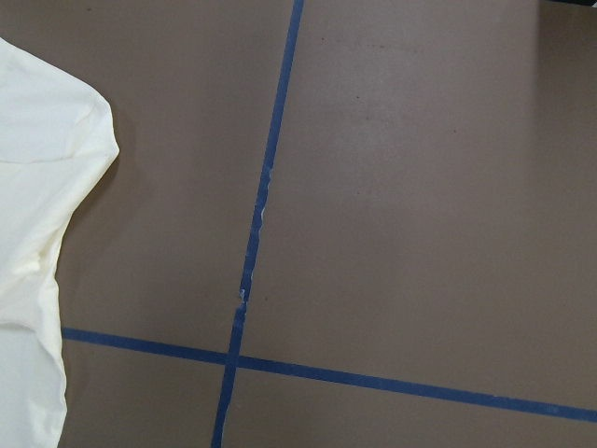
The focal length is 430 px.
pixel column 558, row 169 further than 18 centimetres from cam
Yes
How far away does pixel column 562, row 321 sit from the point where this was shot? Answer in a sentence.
The depth is 38.3 centimetres.
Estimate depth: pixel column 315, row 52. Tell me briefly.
Maybe 43.6 centimetres.
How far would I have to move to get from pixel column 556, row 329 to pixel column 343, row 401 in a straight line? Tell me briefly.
Just about 19.9 centimetres.
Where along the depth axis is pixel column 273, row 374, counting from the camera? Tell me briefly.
37.7 centimetres from the camera.
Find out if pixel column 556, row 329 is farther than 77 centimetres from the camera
No
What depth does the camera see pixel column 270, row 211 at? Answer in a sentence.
Its depth is about 40.5 centimetres.
